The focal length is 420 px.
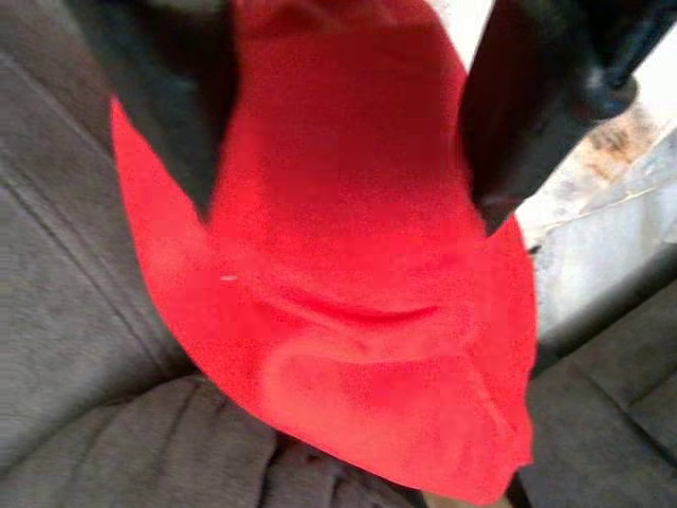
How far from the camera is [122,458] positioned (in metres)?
0.128

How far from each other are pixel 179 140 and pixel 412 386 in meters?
0.093

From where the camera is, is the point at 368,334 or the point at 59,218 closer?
the point at 368,334

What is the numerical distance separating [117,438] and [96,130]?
0.417 feet

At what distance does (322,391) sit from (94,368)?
108 mm

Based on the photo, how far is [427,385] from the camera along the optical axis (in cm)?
12.5

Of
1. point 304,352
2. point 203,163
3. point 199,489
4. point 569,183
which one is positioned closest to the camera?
point 203,163

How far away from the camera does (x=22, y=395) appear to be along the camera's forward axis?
15.4cm

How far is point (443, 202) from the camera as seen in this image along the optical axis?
2.69 inches

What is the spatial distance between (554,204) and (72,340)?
0.760 meters

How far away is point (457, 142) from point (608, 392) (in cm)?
85.0

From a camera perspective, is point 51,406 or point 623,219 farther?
point 623,219

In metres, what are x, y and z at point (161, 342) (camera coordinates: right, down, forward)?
(-0.075, 0.037, 0.173)

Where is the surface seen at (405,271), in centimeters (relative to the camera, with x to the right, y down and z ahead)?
(1.1, 0.3, 6.8)

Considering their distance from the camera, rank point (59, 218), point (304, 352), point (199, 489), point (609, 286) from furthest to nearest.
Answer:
point (609, 286) → point (59, 218) → point (199, 489) → point (304, 352)

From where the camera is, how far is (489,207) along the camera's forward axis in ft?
0.233

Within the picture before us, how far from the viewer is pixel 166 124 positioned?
6.1 centimetres

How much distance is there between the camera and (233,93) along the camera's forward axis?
6.5 cm

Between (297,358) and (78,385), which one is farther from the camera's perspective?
(78,385)

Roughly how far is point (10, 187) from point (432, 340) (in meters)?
0.151

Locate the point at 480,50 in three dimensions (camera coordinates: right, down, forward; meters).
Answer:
(0.022, -0.033, 0.066)

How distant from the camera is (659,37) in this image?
5.5 cm

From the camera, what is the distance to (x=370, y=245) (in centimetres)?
6.6
